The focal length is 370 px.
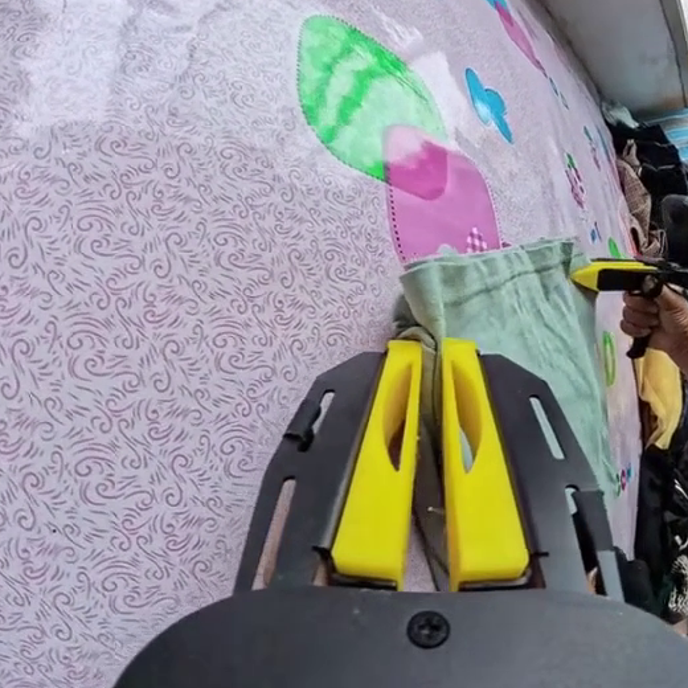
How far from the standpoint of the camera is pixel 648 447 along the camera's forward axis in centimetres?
59.3

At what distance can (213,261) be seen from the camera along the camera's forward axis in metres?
0.14

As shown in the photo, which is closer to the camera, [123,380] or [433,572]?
[123,380]

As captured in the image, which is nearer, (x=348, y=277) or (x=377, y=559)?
(x=377, y=559)

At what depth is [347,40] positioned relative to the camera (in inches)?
8.17

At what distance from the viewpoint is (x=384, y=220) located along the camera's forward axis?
20.5 cm

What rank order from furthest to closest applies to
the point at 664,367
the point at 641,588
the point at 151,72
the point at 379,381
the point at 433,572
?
the point at 664,367, the point at 641,588, the point at 433,572, the point at 151,72, the point at 379,381

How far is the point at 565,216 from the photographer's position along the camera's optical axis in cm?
43.0

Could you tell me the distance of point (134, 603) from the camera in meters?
0.10

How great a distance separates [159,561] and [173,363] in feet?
0.23

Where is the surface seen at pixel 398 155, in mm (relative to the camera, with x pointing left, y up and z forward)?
(-32, 122, 223)

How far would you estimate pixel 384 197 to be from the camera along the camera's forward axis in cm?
20.8

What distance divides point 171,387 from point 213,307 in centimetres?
3.4

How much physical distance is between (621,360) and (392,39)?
606 millimetres

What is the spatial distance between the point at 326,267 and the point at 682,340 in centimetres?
44.1

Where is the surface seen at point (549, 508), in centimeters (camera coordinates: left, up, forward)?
(-4.0, -3.4, 6.3)

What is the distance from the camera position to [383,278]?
199mm

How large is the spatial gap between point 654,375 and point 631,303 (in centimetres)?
40.7

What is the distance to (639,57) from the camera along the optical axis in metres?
0.87

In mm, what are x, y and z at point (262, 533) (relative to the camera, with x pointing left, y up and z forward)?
(18, -38, 70)

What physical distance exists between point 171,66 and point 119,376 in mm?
132

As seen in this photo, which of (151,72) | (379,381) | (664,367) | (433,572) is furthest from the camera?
(664,367)

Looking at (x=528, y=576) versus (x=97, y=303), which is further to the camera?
(x=97, y=303)
